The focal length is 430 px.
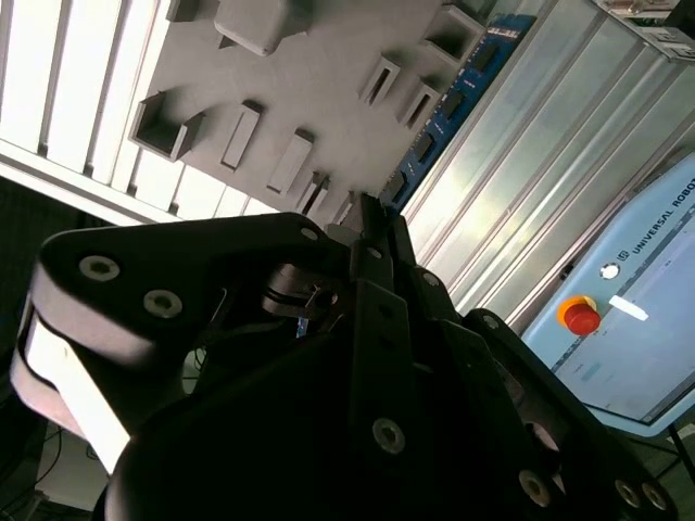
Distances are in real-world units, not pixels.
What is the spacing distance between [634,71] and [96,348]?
408 millimetres

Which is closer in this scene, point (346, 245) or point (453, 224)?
point (346, 245)

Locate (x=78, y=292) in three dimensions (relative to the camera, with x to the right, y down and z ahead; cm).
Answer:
(-4.3, 0.6, 6.8)

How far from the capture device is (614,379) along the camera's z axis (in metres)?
0.46

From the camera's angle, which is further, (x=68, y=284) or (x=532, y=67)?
(x=532, y=67)

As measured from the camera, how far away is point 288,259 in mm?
106

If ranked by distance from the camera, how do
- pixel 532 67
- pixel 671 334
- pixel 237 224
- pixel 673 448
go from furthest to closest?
pixel 673 448 > pixel 671 334 > pixel 532 67 > pixel 237 224

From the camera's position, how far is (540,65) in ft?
1.09

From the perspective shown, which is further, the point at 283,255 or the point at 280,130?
the point at 280,130

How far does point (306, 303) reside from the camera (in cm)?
11.0

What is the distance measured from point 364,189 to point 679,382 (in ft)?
1.35

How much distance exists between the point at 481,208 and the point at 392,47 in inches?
6.38

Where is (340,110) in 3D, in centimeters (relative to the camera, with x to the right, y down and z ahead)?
(-0.5, -11.9, 34.6)

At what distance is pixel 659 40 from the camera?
11.78 inches

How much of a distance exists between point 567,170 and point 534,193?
0.106ft

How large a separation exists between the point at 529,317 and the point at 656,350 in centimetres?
13.2

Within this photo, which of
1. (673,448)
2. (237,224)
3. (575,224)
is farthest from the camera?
(673,448)

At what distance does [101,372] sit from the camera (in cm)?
6.9

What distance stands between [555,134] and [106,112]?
376mm

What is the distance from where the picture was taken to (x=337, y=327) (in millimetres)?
93

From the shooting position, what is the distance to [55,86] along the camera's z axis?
0.35 metres

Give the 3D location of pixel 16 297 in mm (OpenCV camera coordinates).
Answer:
(-1121, 137, 1446)

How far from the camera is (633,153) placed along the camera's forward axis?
1.201ft
